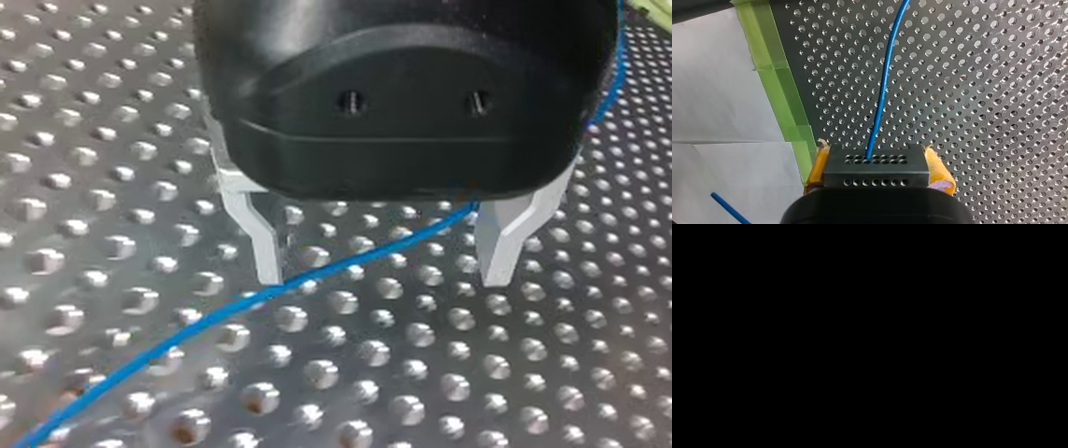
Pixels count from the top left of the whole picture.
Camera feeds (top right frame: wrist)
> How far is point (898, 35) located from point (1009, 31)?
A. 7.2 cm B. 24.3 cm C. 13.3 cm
C
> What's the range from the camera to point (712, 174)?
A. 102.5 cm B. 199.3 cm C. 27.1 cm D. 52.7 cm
D
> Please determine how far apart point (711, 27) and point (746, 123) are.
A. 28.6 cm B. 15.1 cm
B
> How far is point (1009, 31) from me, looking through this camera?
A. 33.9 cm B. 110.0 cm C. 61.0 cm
A
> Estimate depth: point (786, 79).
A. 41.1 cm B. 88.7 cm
A
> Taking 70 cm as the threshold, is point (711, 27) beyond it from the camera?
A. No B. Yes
A
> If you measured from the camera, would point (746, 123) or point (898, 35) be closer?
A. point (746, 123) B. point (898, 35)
B
